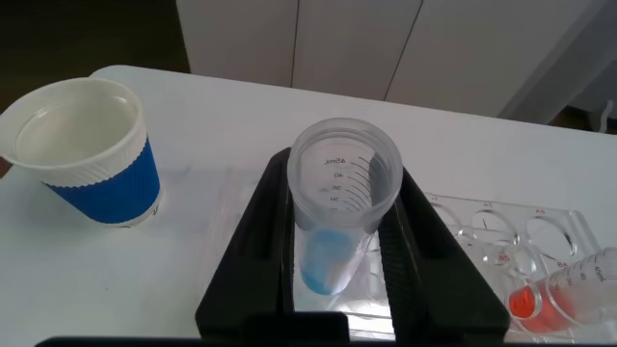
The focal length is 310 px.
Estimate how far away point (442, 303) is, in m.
0.067
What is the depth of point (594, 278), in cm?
15.8
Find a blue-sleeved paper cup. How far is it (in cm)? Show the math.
Pixel: (73, 135)
Edge pixels: (60, 82), (91, 219)
Size in pixels = sqrt((91 - 60)^2 + (219 - 82)^2) = 140 px
Real size: about 9.6 cm
Distance from the camera = focal length * real size / size in pixels = 310 * 9.6 / 140 = 21.3 cm
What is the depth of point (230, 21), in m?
0.964
